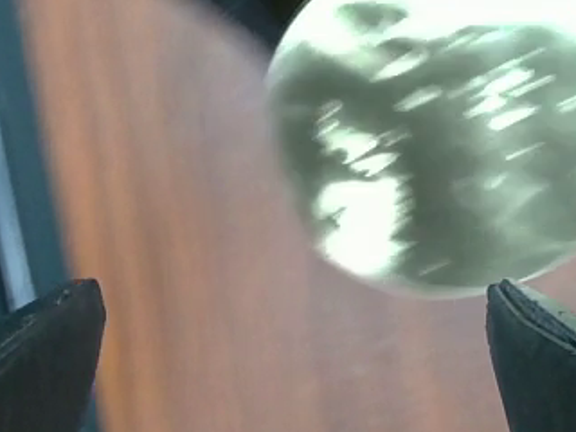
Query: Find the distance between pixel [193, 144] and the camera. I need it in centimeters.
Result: 24.6 cm from the camera.
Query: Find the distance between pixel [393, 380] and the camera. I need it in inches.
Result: Somewhere near 10.1 in.
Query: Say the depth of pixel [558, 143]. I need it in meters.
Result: 0.151 m, roughly.
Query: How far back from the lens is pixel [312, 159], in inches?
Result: Around 6.5 in.
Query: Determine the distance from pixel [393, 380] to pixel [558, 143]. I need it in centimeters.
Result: Approximately 13.0 cm.
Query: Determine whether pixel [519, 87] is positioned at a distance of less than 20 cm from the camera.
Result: yes
